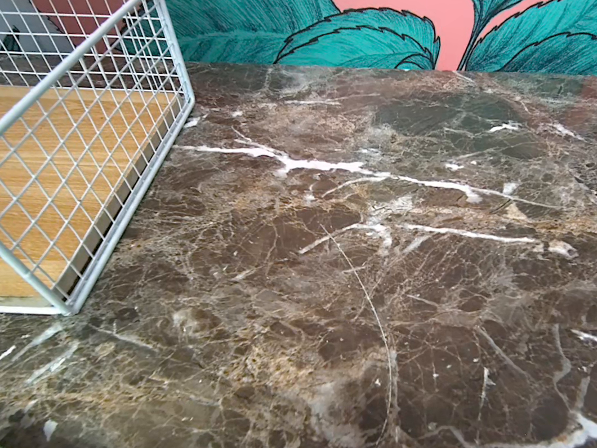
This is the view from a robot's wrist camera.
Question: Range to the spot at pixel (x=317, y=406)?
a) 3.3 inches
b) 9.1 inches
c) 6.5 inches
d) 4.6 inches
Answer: c

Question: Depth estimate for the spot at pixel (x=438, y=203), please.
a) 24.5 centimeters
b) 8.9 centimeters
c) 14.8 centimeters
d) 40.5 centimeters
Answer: a

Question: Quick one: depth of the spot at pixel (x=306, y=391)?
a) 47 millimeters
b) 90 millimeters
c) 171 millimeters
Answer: c

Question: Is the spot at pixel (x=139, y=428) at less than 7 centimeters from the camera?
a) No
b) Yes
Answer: a

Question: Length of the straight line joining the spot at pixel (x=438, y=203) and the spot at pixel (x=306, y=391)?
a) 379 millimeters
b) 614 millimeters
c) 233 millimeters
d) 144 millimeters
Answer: d

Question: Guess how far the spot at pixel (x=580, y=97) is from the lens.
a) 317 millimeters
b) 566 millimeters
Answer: a

